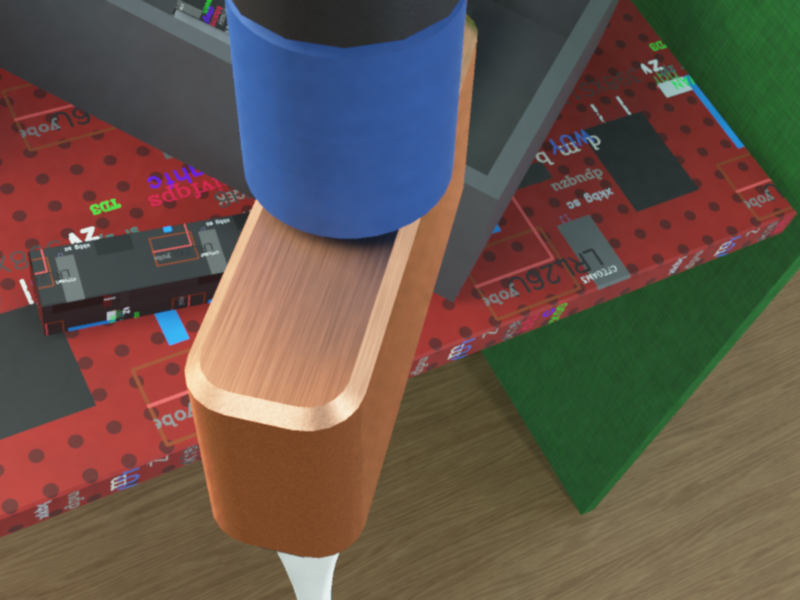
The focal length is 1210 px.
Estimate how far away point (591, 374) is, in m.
1.364
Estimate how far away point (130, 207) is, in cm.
82.9
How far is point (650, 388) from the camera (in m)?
1.269
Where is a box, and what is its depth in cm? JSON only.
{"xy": [132, 273], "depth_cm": 75.9}
